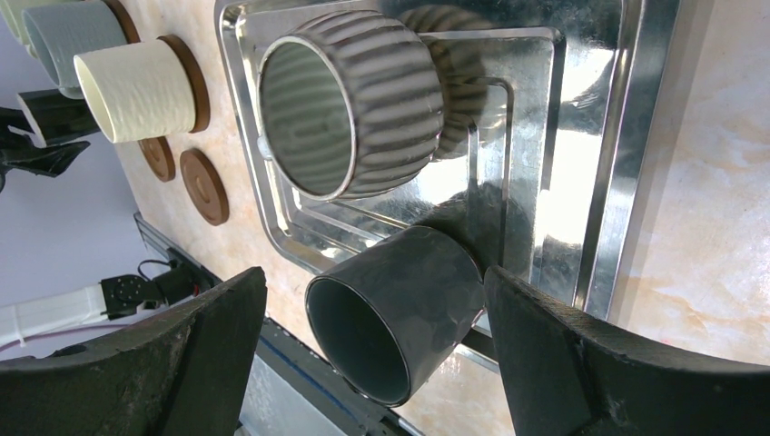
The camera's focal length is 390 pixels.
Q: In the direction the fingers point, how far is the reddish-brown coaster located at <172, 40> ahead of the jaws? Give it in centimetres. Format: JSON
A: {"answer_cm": 34.4}
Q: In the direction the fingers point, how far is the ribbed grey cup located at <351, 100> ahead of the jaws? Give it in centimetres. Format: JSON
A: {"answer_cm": 7.0}
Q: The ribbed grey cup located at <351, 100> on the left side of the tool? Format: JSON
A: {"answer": true}
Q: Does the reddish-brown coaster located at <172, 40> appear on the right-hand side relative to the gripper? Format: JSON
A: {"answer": false}
